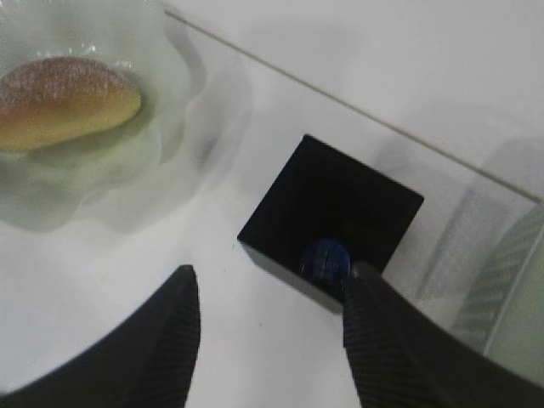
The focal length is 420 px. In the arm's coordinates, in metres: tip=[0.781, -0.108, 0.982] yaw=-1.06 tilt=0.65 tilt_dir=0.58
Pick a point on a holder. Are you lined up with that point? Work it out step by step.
Holder: pixel (331, 213)
Where the gripper would land, going straight down: (278, 279)
Offset right in the picture ≈ 0.030 m
Offset up in the picture ≈ 0.033 m
Picture right, in the arm's axes = (cos(yaw), sin(yaw)) = (cos(-1.06), sin(-1.06)) = (0.489, -0.872)
Picture up, in the arm's axes = (-sin(yaw), cos(yaw)) = (0.872, 0.489)
Move = offset right · picture right + offset up · picture up = 0.030 · (0.489, -0.872) + 0.033 · (0.872, 0.489) = (0.043, -0.010) m
New position = tip + move = (0.781, -0.108) + (0.043, -0.010) = (0.824, -0.118) m
Length of the move = √(0.043² + (-0.010)²) = 0.044 m
Lined up (within 0.02 m)? 0.044 ≥ 0.02, so no
